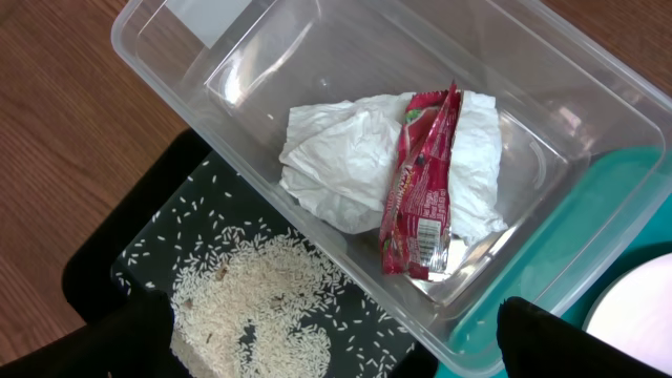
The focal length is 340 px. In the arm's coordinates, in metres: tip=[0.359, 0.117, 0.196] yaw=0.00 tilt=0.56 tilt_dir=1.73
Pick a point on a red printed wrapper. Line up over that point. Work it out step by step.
Red printed wrapper: at (414, 239)
Where the gripper would land: (352, 266)
Offset right in the picture ~ 0.040 m
Offset up in the picture ~ 0.014 m
Picture right, in the arm's axes = (cos(yaw), sin(yaw)) = (cos(0.00), sin(0.00)) = (1.000, 0.000)
Picture up, in the arm's axes = (-sin(yaw), cos(yaw)) = (0.000, 1.000)
Move = offset right * picture right + offset up * picture up = 0.040 * (1.000, 0.000) + 0.014 * (0.000, 1.000) = (0.040, 0.014) m
Target = tip + move = (0.359, 0.117) + (0.040, 0.014) = (0.399, 0.131) m
Length of the move = sqrt(0.040**2 + 0.014**2) = 0.042 m
Lined up before moving (within 0.02 m)? 0.042 >= 0.02, so no
